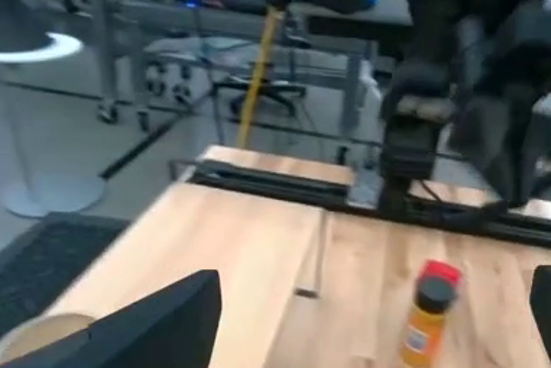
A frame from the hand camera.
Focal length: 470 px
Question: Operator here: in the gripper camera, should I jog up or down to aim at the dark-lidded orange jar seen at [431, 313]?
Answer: Down.

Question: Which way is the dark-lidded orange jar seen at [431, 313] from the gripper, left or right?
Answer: Right.

